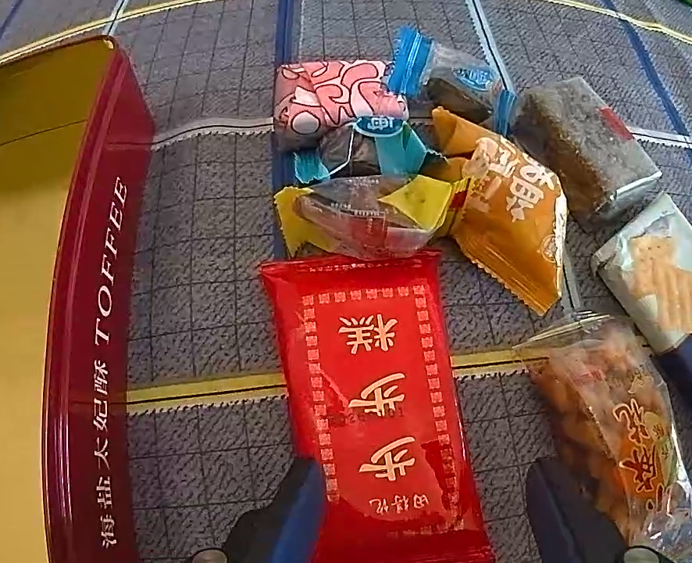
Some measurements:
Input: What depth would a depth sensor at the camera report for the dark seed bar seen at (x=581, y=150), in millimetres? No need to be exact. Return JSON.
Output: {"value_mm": 163}
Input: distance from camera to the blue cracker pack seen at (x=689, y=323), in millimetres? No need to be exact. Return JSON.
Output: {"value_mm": 148}
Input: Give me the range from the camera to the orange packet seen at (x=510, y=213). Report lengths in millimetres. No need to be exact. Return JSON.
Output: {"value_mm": 145}
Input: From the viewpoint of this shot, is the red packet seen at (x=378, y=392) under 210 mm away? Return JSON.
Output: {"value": true}
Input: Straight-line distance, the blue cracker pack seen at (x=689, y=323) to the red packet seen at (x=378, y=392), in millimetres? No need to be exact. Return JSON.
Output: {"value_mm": 121}
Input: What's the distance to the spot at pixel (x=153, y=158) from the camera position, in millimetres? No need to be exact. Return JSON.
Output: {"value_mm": 191}
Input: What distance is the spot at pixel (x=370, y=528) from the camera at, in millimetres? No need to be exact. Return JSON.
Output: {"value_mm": 122}
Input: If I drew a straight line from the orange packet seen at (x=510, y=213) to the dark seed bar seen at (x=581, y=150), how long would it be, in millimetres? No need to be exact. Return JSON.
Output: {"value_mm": 50}
